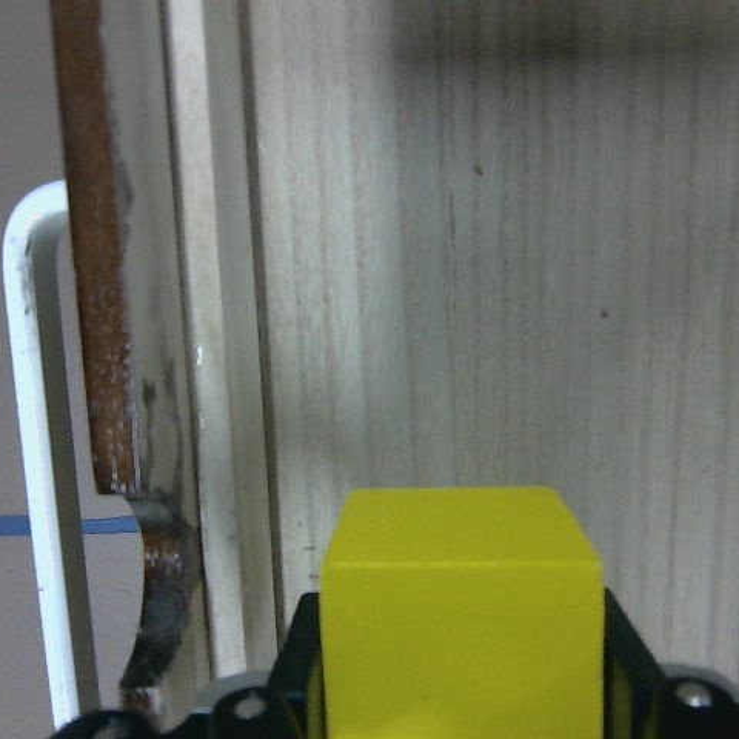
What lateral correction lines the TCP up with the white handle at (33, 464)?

left: 10.3 cm

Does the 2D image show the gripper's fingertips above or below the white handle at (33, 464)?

below

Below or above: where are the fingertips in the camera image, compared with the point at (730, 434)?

below

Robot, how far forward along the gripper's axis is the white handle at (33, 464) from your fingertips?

2.0 cm

